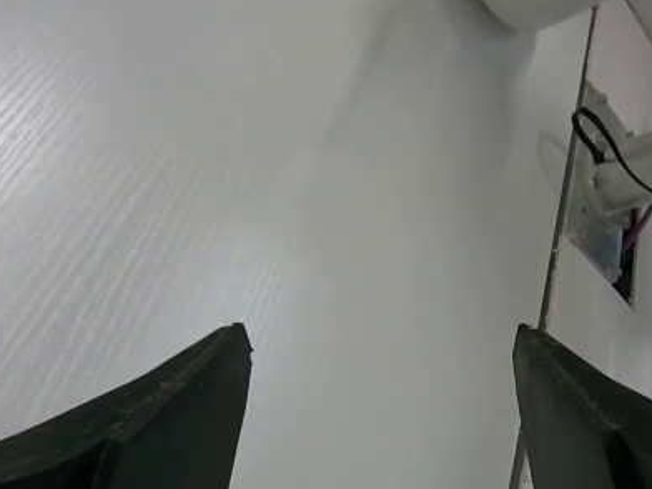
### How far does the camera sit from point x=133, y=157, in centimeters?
Approximately 31.3 centimeters

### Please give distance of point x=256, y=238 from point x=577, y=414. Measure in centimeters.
Approximately 26.6 centimeters

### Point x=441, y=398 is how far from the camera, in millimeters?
Approximately 406 millimeters

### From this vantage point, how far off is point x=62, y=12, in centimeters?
Approximately 30.8 centimeters

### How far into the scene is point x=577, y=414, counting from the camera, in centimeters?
Approximately 9.1 centimeters

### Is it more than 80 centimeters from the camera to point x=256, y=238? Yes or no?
No

